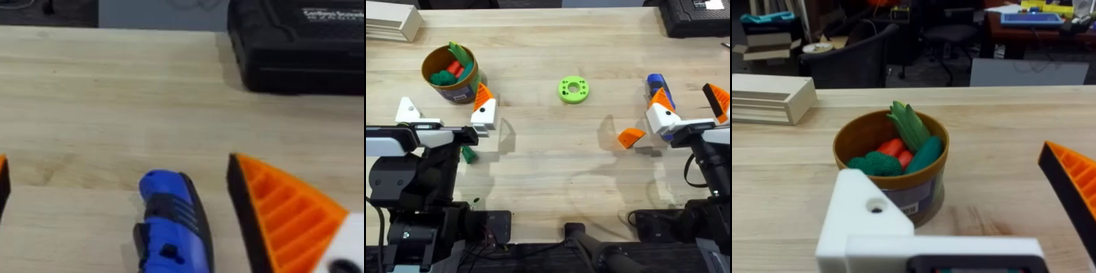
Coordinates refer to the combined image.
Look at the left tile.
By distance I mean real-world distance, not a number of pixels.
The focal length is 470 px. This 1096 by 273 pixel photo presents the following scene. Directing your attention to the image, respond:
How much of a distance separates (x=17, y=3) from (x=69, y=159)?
8.763ft

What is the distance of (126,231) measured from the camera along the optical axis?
1.196 feet

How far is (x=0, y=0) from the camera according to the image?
9.210 feet

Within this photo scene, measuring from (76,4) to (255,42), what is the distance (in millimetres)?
2524

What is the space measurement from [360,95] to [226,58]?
0.512 feet

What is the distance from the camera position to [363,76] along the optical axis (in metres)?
0.529

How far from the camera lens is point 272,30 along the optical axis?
1.726 feet

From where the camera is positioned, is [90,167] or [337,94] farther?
[337,94]

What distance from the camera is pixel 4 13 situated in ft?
8.744

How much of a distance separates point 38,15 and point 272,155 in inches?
99.07

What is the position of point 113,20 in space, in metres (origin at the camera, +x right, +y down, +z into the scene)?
(-0.241, -0.404, 1.626)

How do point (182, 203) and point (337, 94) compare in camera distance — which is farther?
point (337, 94)

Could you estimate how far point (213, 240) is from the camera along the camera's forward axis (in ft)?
1.204

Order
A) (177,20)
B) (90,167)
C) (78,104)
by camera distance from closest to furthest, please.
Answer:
(90,167)
(78,104)
(177,20)

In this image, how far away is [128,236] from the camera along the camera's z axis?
36.1cm

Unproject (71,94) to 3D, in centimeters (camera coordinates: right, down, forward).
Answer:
(-12.3, -4.7, 50.9)

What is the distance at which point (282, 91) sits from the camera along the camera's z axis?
542 mm
